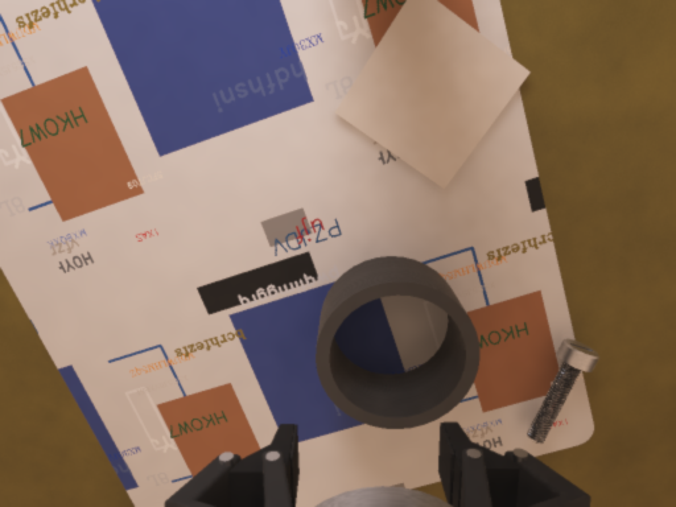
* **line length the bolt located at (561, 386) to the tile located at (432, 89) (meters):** 0.20
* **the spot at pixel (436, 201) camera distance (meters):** 0.28
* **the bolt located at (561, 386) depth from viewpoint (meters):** 0.30
